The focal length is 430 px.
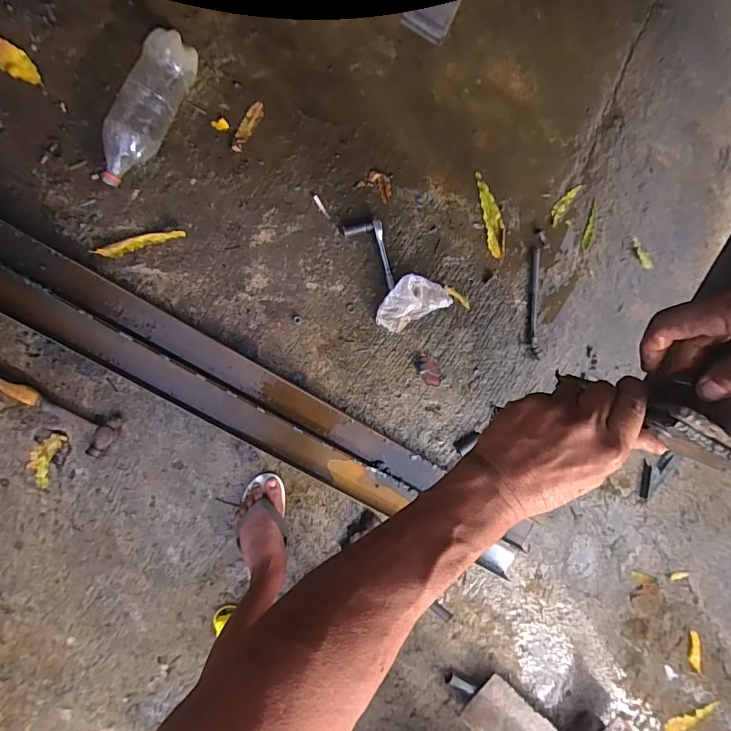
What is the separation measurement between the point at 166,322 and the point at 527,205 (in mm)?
819

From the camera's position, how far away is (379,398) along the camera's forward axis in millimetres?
952

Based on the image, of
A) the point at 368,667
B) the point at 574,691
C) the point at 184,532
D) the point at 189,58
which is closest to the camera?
the point at 368,667

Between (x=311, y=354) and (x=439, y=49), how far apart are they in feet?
2.293

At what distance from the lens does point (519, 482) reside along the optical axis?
0.304 m

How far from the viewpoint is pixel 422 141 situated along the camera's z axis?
36.20 inches

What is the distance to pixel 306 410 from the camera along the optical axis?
0.904m

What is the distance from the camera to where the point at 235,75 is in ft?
2.741

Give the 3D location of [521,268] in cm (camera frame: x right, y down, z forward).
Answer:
(35.8, -22.2, 99.0)

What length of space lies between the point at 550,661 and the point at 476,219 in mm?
1062

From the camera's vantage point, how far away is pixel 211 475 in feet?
2.969

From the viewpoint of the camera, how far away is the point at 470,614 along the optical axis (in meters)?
1.007

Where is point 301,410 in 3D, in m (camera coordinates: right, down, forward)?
(-0.133, 0.094, 0.902)

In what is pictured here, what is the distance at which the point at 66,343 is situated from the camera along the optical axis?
80.2 cm

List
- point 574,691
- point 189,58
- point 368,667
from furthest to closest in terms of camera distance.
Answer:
point 574,691 > point 189,58 > point 368,667

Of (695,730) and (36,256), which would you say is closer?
(36,256)

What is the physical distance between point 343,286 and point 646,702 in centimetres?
129.0

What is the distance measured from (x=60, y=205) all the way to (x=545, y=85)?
1.035m

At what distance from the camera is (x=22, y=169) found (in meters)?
0.770

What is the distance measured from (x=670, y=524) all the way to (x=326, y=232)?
1116 millimetres

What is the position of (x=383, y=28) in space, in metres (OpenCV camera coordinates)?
(0.037, -0.687, 0.877)

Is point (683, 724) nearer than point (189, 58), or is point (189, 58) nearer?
point (189, 58)

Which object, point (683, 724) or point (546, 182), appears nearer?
point (546, 182)
